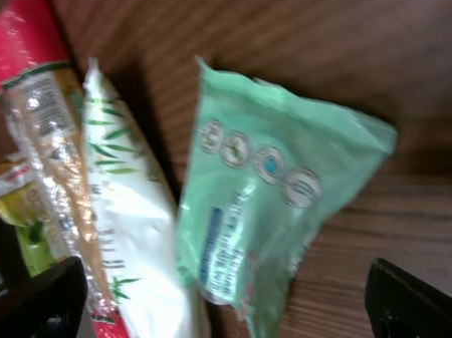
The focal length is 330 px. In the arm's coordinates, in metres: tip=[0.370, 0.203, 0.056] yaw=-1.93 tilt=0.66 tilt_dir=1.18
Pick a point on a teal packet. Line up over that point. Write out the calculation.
Teal packet: at (267, 208)
Spot straight below the gripper: (282, 220)
Offset right in the picture ≈ -0.007 m
Offset up in the picture ≈ 0.002 m
Picture right, in the arm's axes = (cos(yaw), sin(yaw)) = (cos(-1.93), sin(-1.93)) = (-0.352, -0.936)
Picture up, in the arm's axes = (-sin(yaw), cos(yaw)) = (0.936, -0.352)
Move = offset right × picture right + offset up × picture up = -0.007 × (-0.352, -0.936) + 0.002 × (0.936, -0.352) = (0.004, 0.006) m
New position = tip + move = (0.370, 0.203) + (0.004, 0.006) = (0.374, 0.209) m
Length of the move = √(0.004² + 0.006²) = 0.007 m
Lined up already (within 0.02 m)? 0.007 < 0.02, so yes
